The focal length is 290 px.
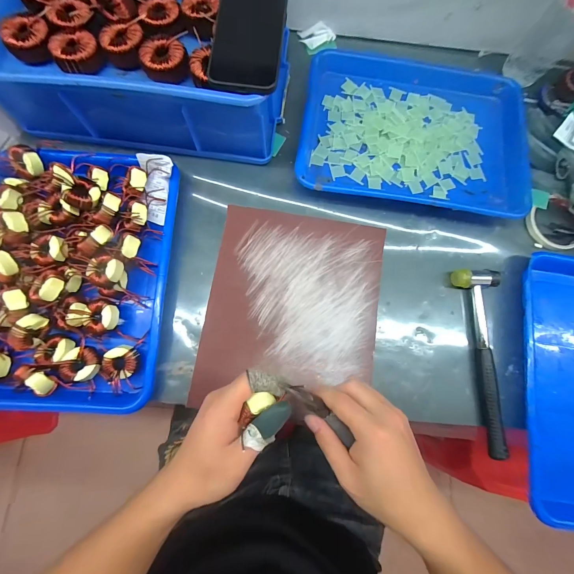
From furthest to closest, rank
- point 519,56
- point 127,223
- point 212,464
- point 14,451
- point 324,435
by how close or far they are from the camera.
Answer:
1. point 14,451
2. point 519,56
3. point 127,223
4. point 324,435
5. point 212,464

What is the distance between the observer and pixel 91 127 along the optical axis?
16.23 inches

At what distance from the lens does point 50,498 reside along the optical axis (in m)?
1.002

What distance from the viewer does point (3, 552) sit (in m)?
0.952

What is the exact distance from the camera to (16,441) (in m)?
0.954

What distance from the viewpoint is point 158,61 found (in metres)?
0.315

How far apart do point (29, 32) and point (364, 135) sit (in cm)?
41.7

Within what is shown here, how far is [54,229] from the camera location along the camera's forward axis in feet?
1.215

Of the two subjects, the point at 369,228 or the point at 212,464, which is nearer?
the point at 212,464

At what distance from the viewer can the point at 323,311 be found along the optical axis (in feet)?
1.306

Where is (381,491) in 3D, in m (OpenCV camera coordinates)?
(0.079, 0.171, 0.242)

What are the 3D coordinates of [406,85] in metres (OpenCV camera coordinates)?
(0.193, -0.326, 0.469)

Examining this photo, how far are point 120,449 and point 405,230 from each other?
1253 mm

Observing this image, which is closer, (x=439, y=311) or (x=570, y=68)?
(x=439, y=311)

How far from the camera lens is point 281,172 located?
43.9 centimetres

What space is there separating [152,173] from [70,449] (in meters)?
1.115

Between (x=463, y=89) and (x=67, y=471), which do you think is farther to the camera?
(x=67, y=471)

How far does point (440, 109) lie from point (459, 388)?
42.5 centimetres

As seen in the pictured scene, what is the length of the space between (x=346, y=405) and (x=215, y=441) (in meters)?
0.120

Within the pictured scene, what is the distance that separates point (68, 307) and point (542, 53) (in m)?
0.757

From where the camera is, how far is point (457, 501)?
965mm

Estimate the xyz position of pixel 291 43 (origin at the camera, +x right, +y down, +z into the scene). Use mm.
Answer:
(8, -402, 478)

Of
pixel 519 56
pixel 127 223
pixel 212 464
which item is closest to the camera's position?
pixel 212 464
